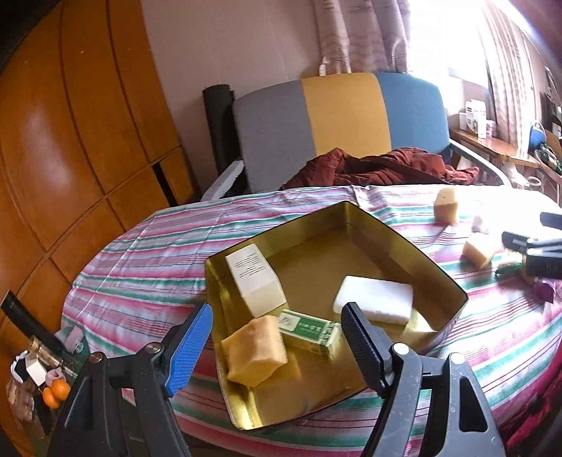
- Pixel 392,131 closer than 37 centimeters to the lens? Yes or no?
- no
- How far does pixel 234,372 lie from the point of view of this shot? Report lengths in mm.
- It's about 188 millimeters away.
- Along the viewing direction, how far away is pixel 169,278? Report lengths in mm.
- The depth is 408 millimeters.
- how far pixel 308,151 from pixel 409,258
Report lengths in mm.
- I get 835 millimeters.
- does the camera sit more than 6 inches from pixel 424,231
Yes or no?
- yes
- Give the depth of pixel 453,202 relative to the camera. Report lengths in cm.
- Close to 29.5 centimeters.
